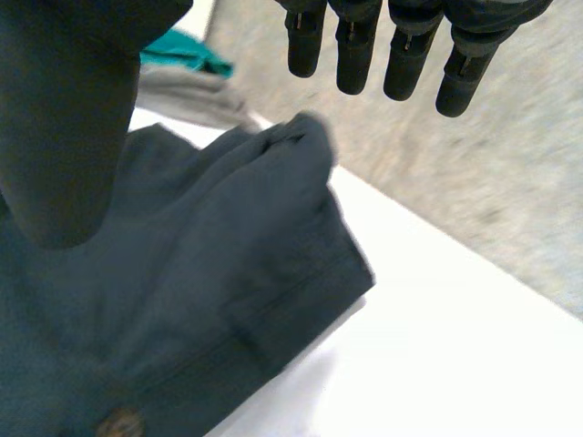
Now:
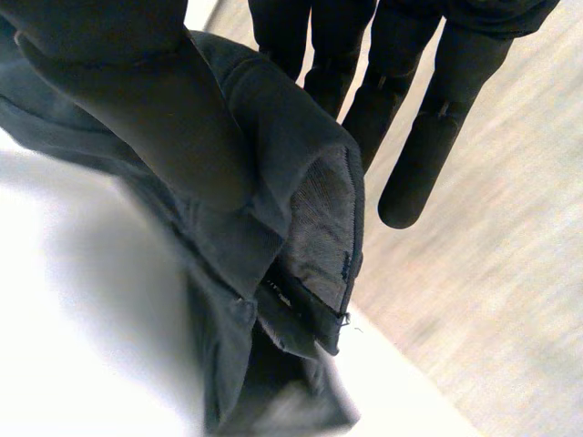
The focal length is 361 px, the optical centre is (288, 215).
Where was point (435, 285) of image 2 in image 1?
[492, 177]
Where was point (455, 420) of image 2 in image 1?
[521, 286]
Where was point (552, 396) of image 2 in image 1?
out of view
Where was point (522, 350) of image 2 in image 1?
[577, 217]
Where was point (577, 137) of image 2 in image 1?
out of view
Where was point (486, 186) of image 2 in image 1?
[532, 78]
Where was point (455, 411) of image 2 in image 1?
[521, 279]
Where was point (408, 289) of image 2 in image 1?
[466, 187]
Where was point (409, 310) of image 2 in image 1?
[469, 205]
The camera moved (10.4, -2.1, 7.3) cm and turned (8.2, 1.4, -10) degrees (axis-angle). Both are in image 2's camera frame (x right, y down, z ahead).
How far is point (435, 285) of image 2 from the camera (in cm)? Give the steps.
Match in image 1: (492, 177)
Lens distortion: small
Corrected for the turn = (492, 177) rotated by (-8.2, -1.4, 10) degrees = (480, 264)
Disparity in x = 480 - 435 = 45 px
Pixels from centre = 480 - 288 = 192 px
Depth = (focal length * move right - pixels from centre * move ahead) / disparity = (361 * 10.4 - 192 * 7.3) / 45 = (3754.4 - 1401.6) / 45 = 2352.8 / 45 = 52.3 cm
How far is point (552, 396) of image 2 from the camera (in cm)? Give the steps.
Match in image 1: out of view, so can't triangulate
Depth: about 43.2 cm
